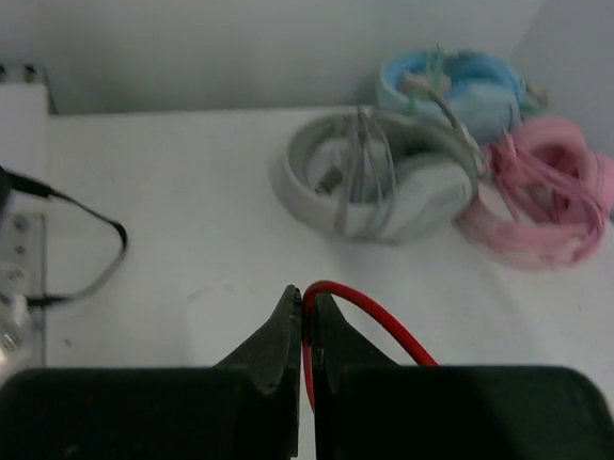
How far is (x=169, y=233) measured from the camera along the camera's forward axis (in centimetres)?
40.9

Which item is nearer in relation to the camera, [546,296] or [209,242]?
[209,242]

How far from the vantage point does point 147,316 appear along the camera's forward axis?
35.3cm

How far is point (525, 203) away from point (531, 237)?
11.5 centimetres

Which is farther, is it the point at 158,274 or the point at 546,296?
the point at 546,296

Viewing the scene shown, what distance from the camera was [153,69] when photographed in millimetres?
586

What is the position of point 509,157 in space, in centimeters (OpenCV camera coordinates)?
(25.3, -9.0, 51.8)

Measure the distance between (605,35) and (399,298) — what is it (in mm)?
561

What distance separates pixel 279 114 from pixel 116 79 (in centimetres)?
23.2

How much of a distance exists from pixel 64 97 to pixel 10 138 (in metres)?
0.169

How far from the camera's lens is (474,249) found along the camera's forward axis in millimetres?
488

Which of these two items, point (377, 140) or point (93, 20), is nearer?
point (377, 140)

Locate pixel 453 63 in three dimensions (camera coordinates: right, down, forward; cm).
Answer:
(22.8, -25.9, 64.8)

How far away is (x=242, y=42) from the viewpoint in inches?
23.54

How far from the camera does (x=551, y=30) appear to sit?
0.711 metres

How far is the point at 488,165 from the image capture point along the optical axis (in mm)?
554

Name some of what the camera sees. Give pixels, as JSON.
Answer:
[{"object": "cable", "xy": [375, 314]}]

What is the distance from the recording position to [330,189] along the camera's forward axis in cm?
49.2
